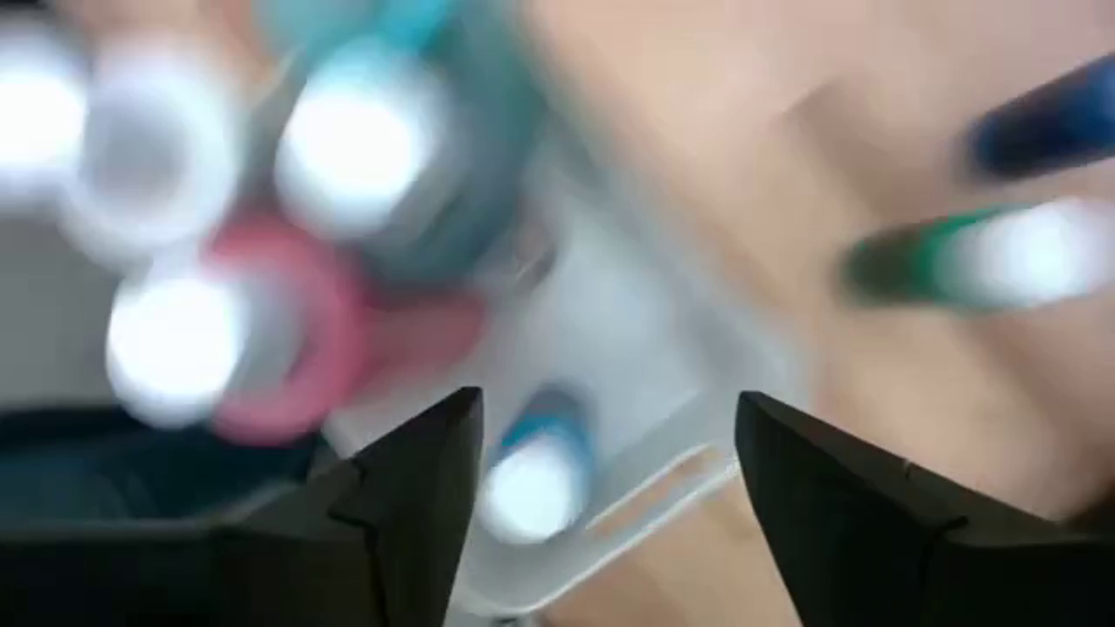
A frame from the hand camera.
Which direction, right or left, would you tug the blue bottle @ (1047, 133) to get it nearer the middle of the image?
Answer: left
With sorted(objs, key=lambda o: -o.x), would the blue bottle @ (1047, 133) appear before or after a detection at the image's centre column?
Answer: before
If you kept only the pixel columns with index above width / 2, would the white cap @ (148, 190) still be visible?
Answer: no
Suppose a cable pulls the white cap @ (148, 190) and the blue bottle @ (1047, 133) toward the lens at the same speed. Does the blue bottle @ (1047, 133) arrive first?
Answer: no
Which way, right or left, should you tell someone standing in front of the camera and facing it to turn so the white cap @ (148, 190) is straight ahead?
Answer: right
